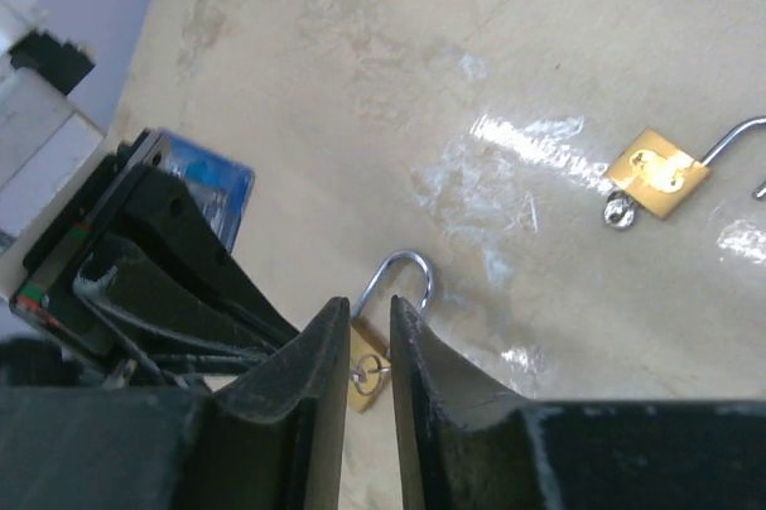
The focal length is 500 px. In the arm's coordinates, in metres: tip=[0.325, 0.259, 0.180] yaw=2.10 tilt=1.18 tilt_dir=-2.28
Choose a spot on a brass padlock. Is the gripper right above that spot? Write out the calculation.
Brass padlock: at (655, 174)
Going straight down, the gripper lands at: (553, 320)
Offset right in the picture ~ 0.061 m
Offset up in the picture ~ 0.069 m
Picture right, in the arm's axes = (cos(yaw), sin(yaw)) = (cos(2.10), sin(2.10)) = (-0.505, 0.863)
Picture up, in the arm's axes = (-sin(yaw), cos(yaw)) = (-0.863, -0.505)
Move = offset right * picture right + offset up * picture up = 0.061 * (-0.505, 0.863) + 0.069 * (-0.863, -0.505) = (-0.090, 0.018) m
New position = tip + move = (0.325, 0.259) + (-0.090, 0.018) = (0.235, 0.277) m
Length of the move = sqrt((-0.090)**2 + 0.018**2) = 0.092 m
Lined up (within 0.02 m)? 0.092 >= 0.02, so no
